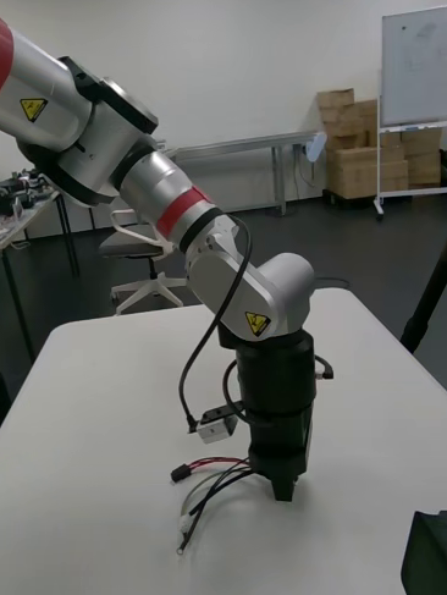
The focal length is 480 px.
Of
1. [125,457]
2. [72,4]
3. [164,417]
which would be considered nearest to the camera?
[125,457]

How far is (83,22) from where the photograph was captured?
13.619 feet

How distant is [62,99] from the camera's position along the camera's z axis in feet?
1.459

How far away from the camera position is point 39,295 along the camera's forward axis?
132.38 inches

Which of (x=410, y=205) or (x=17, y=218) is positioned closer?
(x=17, y=218)

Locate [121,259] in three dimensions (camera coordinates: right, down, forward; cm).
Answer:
(-84.1, -31.1, 391.9)

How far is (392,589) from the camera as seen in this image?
18.90 inches

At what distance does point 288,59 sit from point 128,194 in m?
4.546

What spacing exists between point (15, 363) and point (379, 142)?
3.562 m

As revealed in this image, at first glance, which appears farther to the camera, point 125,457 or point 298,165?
point 298,165

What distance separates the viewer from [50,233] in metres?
4.579

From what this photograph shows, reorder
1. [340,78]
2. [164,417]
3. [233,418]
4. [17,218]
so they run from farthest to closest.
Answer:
[340,78] > [17,218] > [164,417] > [233,418]

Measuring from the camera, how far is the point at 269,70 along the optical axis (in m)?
4.497

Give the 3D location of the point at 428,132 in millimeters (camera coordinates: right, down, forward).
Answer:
(1868, -1511, 4447)

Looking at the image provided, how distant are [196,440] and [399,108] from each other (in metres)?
4.114

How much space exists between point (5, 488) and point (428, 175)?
15.571 ft

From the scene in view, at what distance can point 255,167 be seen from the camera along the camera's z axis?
193.04 inches

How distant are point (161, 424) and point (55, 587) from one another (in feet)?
0.917

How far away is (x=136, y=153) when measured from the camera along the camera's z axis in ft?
1.686

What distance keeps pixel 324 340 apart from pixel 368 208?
13.425 feet

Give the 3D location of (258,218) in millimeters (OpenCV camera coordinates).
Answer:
(346, -801, 4864)

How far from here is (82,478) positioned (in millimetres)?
657
